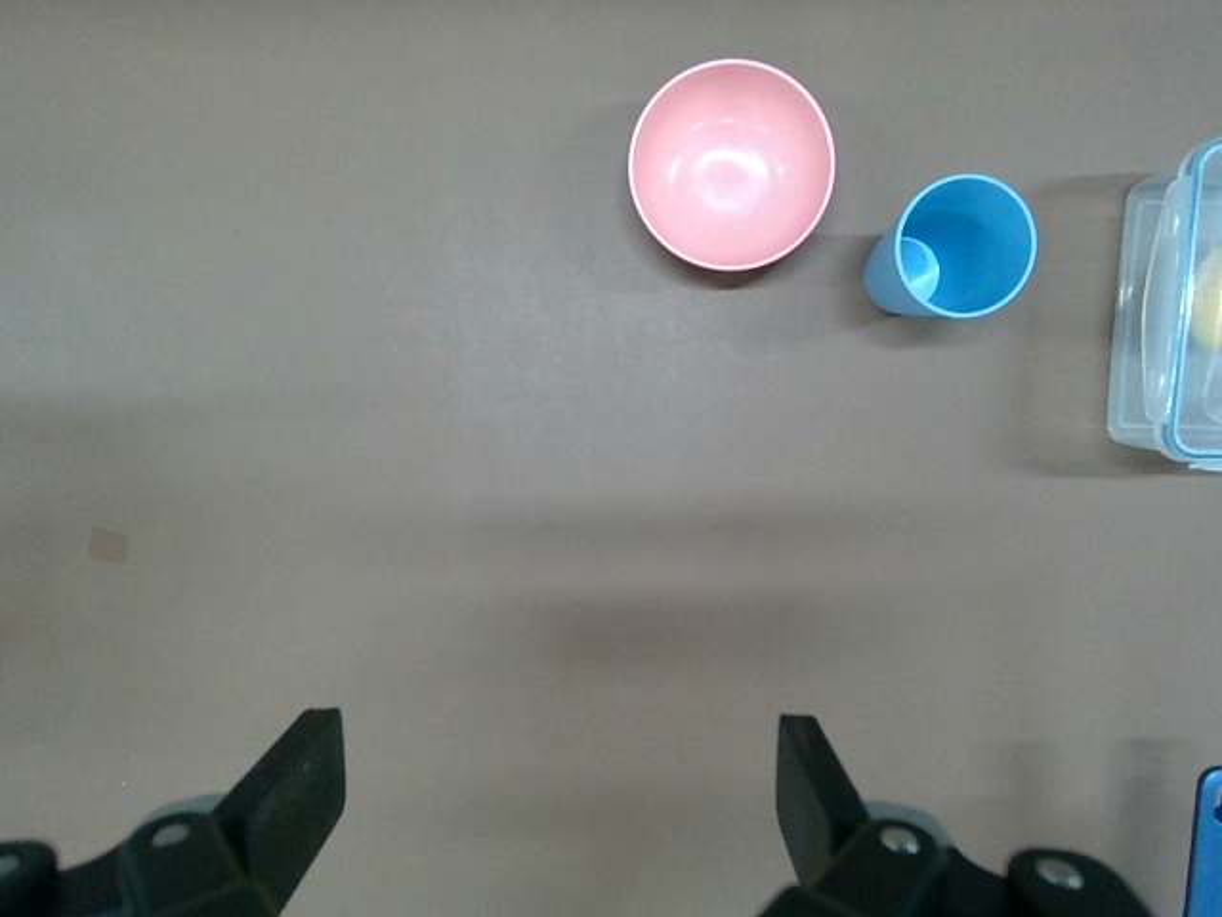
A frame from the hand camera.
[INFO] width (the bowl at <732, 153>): 14cm
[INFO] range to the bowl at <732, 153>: 52cm
